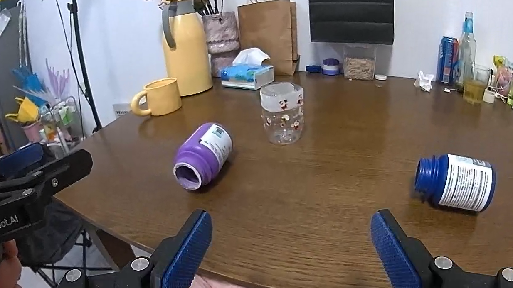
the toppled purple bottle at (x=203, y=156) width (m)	0.063
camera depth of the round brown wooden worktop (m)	0.330
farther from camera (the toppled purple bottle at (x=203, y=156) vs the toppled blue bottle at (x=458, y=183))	toppled purple bottle
